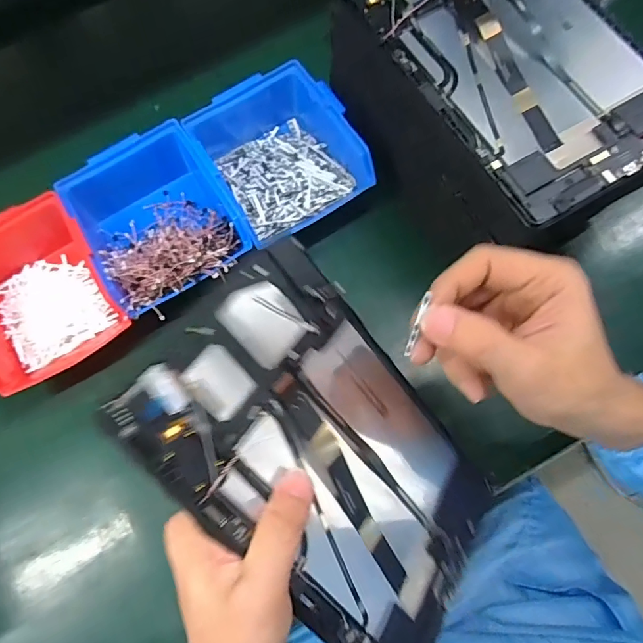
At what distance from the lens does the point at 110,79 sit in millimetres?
979

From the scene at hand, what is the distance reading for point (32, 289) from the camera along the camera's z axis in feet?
1.361

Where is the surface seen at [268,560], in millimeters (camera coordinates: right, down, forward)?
(-25, 112, 212)

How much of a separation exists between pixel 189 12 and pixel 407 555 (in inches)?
42.36

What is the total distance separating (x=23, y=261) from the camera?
1.418ft

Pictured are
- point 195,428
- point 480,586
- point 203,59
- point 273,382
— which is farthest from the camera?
point 203,59

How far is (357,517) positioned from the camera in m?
0.267

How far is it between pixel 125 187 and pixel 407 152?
0.254 m

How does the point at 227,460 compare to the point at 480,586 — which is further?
the point at 480,586

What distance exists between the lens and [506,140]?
1.059 feet

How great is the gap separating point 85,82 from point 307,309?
3.134 feet

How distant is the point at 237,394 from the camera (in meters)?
0.240

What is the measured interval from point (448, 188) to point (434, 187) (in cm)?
1.9

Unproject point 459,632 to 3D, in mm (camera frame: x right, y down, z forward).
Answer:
(110, 248, 369)

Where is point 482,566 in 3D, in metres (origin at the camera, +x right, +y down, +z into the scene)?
(0.151, 0.232, 0.441)

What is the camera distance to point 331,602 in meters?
0.243

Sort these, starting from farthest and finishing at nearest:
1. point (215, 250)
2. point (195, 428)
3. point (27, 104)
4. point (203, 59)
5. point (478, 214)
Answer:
point (203, 59)
point (27, 104)
point (215, 250)
point (478, 214)
point (195, 428)

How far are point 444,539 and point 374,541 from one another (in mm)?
59

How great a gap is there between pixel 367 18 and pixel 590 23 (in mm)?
155

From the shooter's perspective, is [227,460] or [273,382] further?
[273,382]

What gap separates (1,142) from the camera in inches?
34.61

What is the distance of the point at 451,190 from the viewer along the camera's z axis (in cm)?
36.6

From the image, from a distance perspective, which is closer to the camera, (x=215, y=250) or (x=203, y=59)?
(x=215, y=250)
